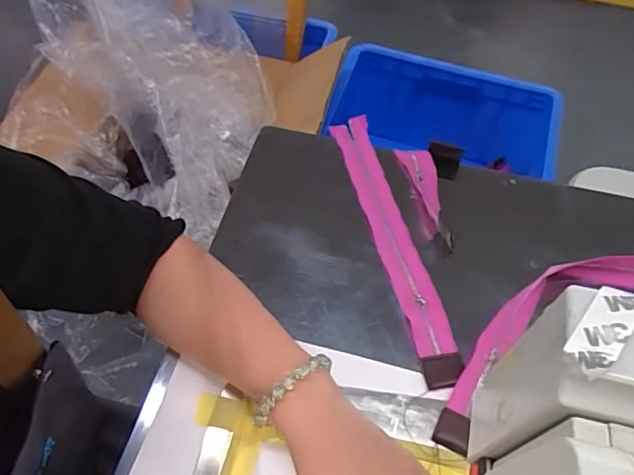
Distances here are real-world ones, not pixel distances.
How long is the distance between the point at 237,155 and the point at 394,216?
31.6 centimetres

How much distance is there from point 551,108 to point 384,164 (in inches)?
18.78

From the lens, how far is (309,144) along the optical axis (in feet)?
1.86

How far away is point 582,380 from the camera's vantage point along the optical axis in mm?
176

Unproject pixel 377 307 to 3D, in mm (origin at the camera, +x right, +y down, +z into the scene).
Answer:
(52, 61, 459)

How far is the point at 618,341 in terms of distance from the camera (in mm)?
179

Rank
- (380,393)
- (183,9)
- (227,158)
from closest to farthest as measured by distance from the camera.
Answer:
1. (380,393)
2. (227,158)
3. (183,9)

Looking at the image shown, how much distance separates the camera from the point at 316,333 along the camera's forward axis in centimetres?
44.5

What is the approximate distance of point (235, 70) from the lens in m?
0.85

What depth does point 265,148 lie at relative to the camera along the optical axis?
1.860 feet

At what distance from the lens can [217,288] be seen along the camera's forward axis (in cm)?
41.1

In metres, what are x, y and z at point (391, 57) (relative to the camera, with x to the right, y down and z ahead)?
(0.131, -0.316, 0.930)

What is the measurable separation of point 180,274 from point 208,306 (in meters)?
0.03

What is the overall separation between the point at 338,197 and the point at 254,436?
0.24 meters

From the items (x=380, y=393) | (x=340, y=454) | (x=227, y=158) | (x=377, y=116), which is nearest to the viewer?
(x=340, y=454)

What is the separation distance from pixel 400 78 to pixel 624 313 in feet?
2.72

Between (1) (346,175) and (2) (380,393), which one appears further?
(1) (346,175)

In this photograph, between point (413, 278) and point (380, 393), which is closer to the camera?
point (380, 393)

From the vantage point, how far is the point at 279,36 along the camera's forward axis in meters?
1.00

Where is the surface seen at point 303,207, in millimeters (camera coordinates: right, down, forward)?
(-14, -30, 528)

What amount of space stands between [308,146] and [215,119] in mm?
253

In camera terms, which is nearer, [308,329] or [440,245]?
[308,329]

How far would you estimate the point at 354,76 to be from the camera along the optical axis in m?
0.98
